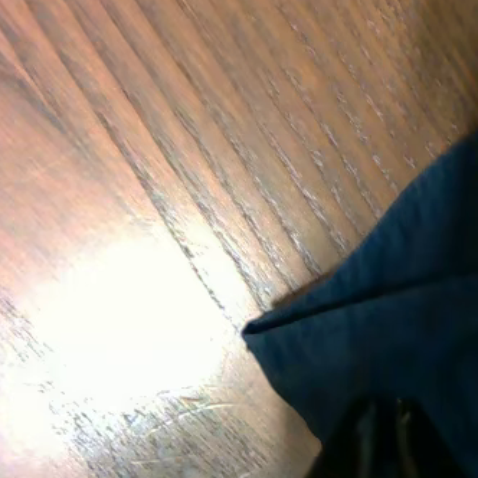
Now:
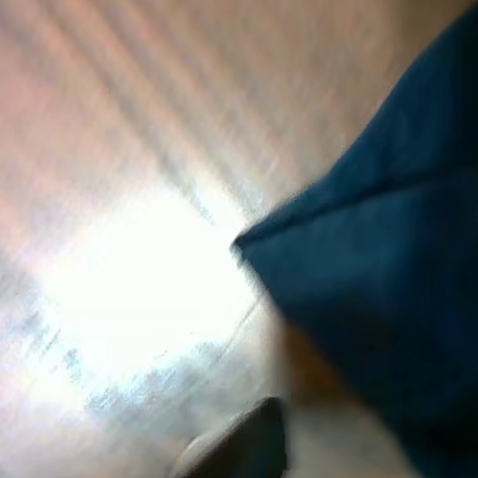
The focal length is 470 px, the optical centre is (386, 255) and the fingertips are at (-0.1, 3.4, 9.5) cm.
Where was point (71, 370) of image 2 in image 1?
[74, 436]
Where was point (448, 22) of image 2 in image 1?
[444, 148]
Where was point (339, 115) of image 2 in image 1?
[342, 222]
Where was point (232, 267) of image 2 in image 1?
[237, 346]
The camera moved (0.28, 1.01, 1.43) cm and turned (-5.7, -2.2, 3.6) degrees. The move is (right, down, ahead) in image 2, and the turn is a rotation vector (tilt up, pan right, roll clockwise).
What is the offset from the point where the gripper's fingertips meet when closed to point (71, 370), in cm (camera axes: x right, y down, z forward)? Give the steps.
Match in image 1: (74, 436)
Lens distortion: small
With the camera's turn undone = (74, 436) rotated by (5.7, 2.2, -3.6) degrees = (119, 398)
Disparity in x = 119 − 71 = 48 px
Pixels from centre = 119 − 386 = -267 px
Depth = (focal length × move right − pixels from centre × move ahead) ÷ disparity = (470 × 0.28 − (-267) × 1.43) ÷ 48 = (131.6 − (-381.81)) ÷ 48 = 513.41 ÷ 48 = 10.7 cm
Right of the camera ≈ -7.3 cm
Down from the camera ≈ 2.7 cm
Offset = (right, down, depth) − fingertips = (-7.3, 2.7, 10.7) − (-0.1, 3.4, 9.5) = (-7.2, -0.7, 1.2) cm
Would the fingertips close on that exact spot? no
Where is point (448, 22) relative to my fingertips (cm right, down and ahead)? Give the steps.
Match in image 1: (444, 148)
Lens distortion: small
With the camera's turn undone = (444, 148) rotated by (5.7, 2.2, -3.6) degrees = (456, 93)
Disparity in y = 93 − 22 = 71 px
Pixels from centre = 93 − 255 = -162 px
Depth = (focal length × move down − pixels from centre × move ahead) ÷ disparity = (470 × 1.01 − (-162) × 1.43) ÷ 71 = (474.7 − (-231.66)) ÷ 71 = 706.36 ÷ 71 = 9.9 cm
Right of the camera = (x − centre x) × depth ÷ focal length = (448 − 386) × 9.9 ÷ 470 = 1.3 cm
Down from the camera = (y − centre y) × depth ÷ focal length = (22 − 255) × 9.9 ÷ 470 = -4.9 cm
Offset = (right, down, depth) − fingertips = (1.3, -4.9, 9.9) − (-0.1, 3.4, 9.5) = (1.4, -8.3, 0.4) cm
Would the fingertips close on that exact spot? no
